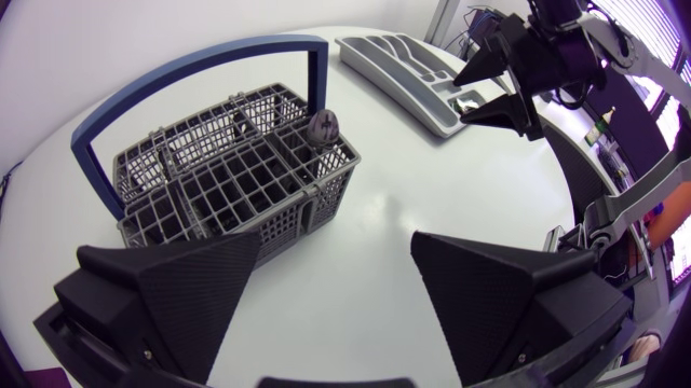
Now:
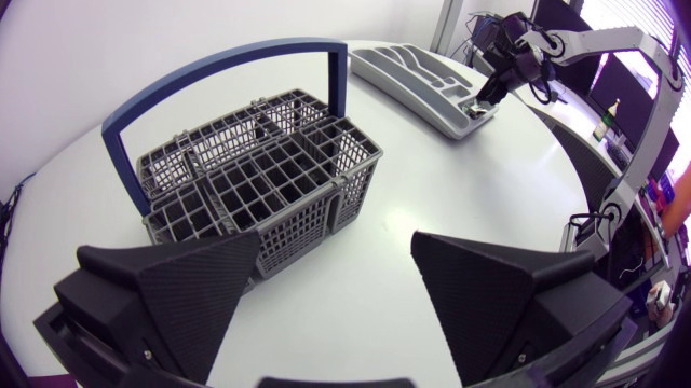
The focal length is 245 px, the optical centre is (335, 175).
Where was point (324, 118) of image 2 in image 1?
[303, 117]
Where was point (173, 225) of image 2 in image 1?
[145, 232]
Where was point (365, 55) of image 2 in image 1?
[355, 44]
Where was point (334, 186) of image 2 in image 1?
[305, 195]
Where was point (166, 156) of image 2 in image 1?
[142, 155]
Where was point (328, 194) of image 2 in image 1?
[300, 201]
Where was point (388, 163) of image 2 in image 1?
[370, 160]
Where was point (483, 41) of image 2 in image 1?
[480, 35]
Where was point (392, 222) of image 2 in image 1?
[370, 223]
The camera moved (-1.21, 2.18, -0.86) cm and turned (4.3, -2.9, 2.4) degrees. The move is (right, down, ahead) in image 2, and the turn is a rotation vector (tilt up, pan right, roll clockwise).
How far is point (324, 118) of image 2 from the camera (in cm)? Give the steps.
In image 1: (303, 117)
Lens distortion: small
Corrected for the turn = (303, 117) rotated by (-4.3, 2.9, -2.4) degrees = (314, 137)
Disparity in y = 137 - 118 = 19 px
Pixels from centre = 137 - 175 = -38 px
Depth = (focal length * move down - pixels from centre * move ahead) / disparity = (245 * 2.18 - (-38) * (-0.86)) / 19 = (534.1 - 32.68) / 19 = 501.42 / 19 = 26.4 cm
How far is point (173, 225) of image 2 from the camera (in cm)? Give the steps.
In image 1: (145, 232)
Lens distortion: too large to triangulate
Depth by eye ≈ 15.5 cm
